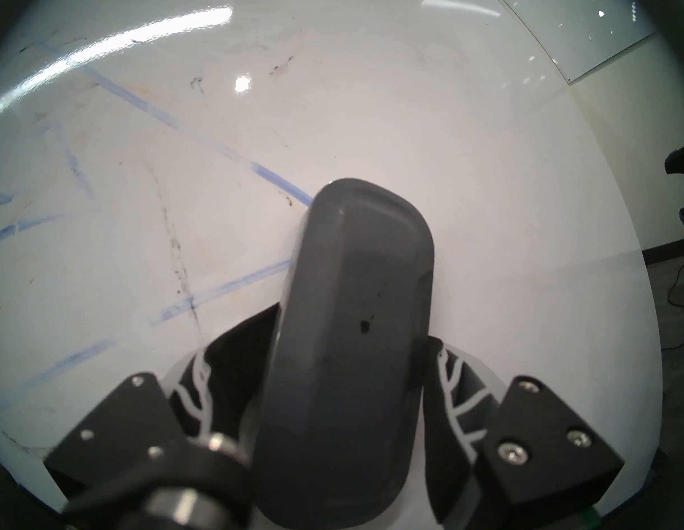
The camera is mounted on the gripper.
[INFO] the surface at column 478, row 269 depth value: 15.5 centimeters
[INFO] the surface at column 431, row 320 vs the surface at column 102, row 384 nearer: The surface at column 102, row 384
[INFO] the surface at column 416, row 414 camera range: 9.7 centimeters
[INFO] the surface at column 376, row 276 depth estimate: 9.8 centimeters
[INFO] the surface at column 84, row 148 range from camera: 8.3 centimeters
